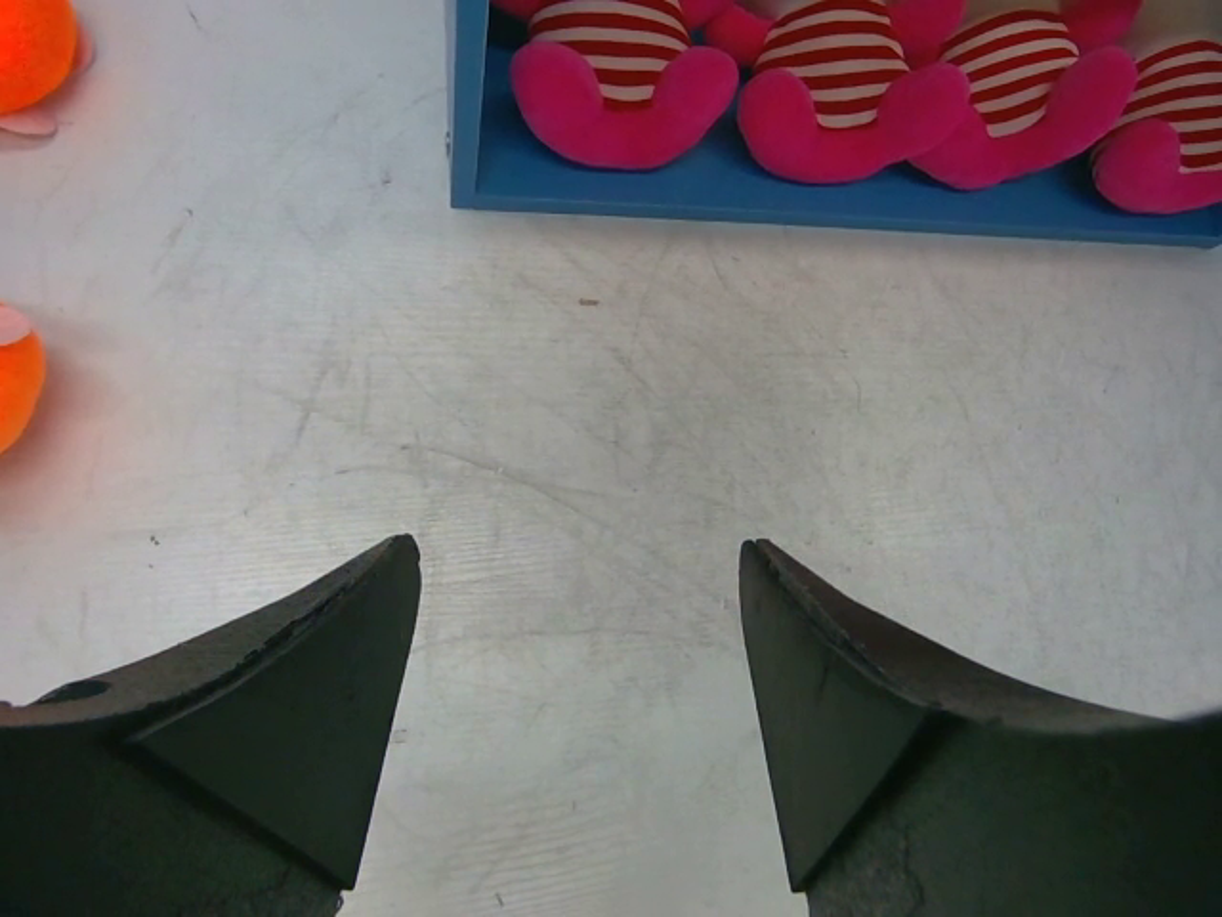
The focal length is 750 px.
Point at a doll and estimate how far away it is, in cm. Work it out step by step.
Position in the image: (833, 109)
Edges: (743, 91), (967, 91)
Apparent size = 967 − 743 = 224 px
Actual size ≈ 10.6 cm
Depth = focal length × actual size ÷ apparent size = 750 × 10.6 ÷ 224 = 35.5 cm
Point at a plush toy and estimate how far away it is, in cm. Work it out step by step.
Position in the image: (617, 90)
Edges: (512, 85), (736, 85)
Apparent size = 736 − 512 = 224 px
Actual size ≈ 10.4 cm
Depth = focal length × actual size ÷ apparent size = 750 × 10.4 ÷ 224 = 34.8 cm
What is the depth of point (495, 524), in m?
0.357
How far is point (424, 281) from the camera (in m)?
0.380
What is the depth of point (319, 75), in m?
0.398
